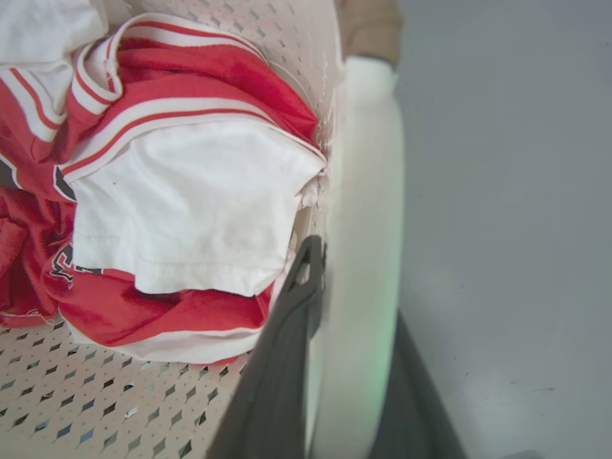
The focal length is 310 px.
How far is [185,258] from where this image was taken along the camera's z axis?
0.580ft

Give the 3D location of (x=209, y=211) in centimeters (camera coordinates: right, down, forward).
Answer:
(-5.2, -1.0, 17.5)

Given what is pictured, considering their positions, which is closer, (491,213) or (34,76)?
(34,76)

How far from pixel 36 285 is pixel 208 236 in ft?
0.474

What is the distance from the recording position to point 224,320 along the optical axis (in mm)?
187

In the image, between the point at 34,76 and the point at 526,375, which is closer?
the point at 34,76

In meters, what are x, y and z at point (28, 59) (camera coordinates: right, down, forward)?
(-0.144, -0.088, 0.166)

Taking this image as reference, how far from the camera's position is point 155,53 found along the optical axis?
175mm

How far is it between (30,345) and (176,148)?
0.553ft

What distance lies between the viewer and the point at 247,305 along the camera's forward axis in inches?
7.57

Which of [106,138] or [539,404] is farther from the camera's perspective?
[539,404]

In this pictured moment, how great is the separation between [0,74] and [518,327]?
379mm

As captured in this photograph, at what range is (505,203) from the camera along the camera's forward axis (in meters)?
0.234

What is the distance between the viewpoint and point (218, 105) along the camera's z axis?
0.537ft

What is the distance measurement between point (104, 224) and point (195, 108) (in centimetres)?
8.3

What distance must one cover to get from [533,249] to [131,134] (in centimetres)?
28.7

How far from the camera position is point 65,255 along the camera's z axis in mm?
199

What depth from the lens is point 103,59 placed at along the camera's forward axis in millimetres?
168

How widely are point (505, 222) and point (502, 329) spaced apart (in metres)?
0.088

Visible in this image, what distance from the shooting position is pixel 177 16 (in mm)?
180

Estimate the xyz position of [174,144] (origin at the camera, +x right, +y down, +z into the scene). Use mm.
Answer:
(-68, -44, 169)
